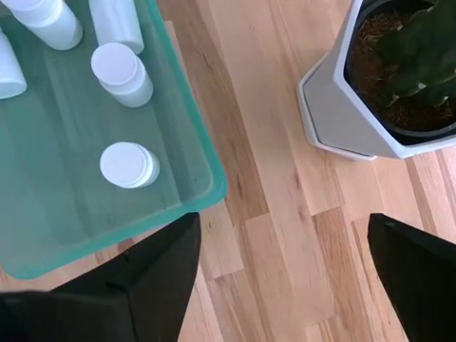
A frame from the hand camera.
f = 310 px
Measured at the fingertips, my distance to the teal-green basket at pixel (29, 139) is 309 mm.
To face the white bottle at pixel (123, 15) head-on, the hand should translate 140 mm left and 91 mm up.
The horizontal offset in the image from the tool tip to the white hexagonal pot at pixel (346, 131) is 61 mm right.
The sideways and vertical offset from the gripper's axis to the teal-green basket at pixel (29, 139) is 238 mm left and 20 mm down.
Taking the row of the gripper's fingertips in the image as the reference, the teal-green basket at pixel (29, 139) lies above it.
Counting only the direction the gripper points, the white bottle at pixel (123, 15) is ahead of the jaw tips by 222 mm.
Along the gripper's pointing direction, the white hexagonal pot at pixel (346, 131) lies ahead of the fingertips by 161 mm.
